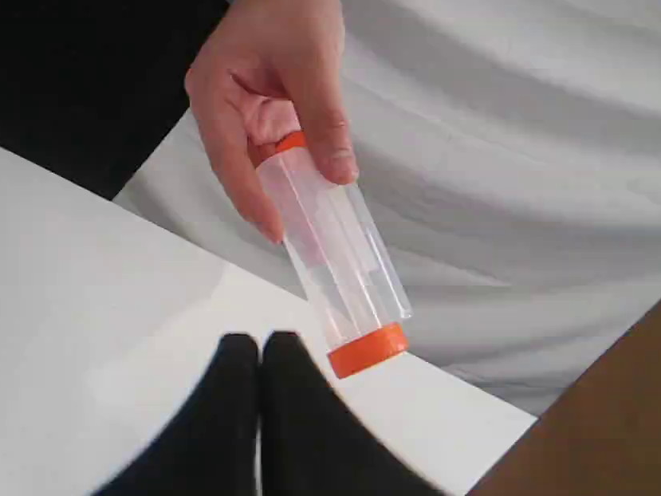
1. Work out which of the spot at pixel (548, 379) and the spot at pixel (143, 442) is closer to the camera.
The spot at pixel (143, 442)
